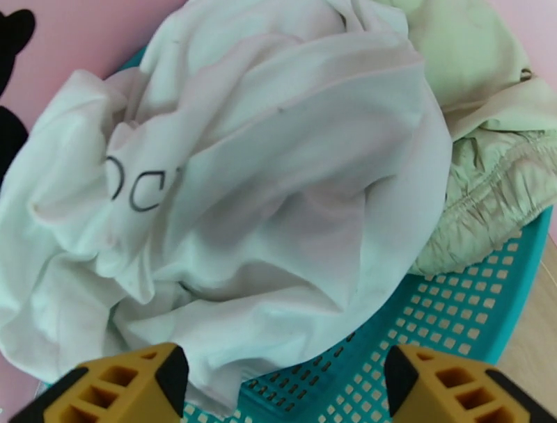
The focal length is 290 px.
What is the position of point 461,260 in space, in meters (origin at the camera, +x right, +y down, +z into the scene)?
(0.121, 0.029, 0.169)

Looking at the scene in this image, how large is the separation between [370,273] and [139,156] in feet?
0.445

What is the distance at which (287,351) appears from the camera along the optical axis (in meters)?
0.178

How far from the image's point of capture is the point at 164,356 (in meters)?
0.077

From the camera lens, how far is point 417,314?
184mm

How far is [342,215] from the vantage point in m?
0.139

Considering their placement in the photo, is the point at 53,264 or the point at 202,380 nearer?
the point at 53,264

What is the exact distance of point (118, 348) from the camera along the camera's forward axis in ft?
0.441

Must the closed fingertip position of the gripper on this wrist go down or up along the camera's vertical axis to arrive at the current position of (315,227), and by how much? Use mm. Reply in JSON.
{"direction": "up", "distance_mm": 44}

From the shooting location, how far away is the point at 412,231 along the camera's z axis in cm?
15.8

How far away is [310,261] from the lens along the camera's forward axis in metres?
0.141

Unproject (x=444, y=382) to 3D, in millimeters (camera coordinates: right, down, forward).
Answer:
(52, 53, 70)

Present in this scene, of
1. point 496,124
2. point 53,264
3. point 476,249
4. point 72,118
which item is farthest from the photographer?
point 476,249

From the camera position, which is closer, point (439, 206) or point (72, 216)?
point (72, 216)

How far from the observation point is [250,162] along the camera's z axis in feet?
0.356

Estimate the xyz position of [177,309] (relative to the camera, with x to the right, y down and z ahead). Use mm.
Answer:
(-61, 54, 156)

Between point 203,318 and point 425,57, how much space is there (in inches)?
8.78

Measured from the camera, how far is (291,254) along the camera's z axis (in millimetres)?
144

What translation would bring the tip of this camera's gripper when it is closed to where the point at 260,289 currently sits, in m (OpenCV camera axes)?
(-0.014, -0.010, 0.064)

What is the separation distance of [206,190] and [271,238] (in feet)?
0.143

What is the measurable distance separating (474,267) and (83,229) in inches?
8.81

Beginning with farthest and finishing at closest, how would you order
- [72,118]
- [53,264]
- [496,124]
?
[496,124] > [53,264] > [72,118]

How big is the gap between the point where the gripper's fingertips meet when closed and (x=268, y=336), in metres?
0.071

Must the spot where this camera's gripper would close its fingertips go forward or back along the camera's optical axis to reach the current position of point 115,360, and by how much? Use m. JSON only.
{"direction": "back", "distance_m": 0.021}

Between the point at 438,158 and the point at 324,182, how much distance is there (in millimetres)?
81

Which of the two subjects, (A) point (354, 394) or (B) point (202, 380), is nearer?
(B) point (202, 380)

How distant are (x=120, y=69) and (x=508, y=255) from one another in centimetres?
25.9
